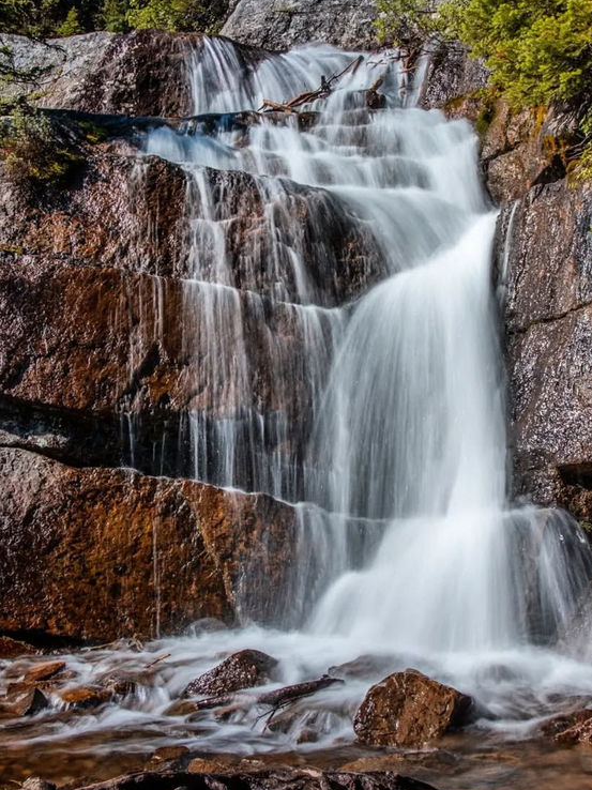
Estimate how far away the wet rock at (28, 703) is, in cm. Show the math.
Opposite edges: (12, 712), (45, 695)
Actual size: about 28.5 cm
Size in pixels = sqrt((45 - 12)^2 + (712 - 695)^2) = 37 px
Focal length: about 700 px
Distance from the camera = focal length * actual size / size in pixels = 700 * 28.5 / 37 = 539.2 cm
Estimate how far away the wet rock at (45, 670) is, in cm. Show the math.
Opposite edges: (24, 676), (65, 668)
Actual size: about 37.4 cm
Size in pixels = sqrt((65 - 24)^2 + (676 - 668)^2) = 42 px
Distance from the camera = focal length * actual size / size in pixels = 700 * 37.4 / 42 = 623.3 cm
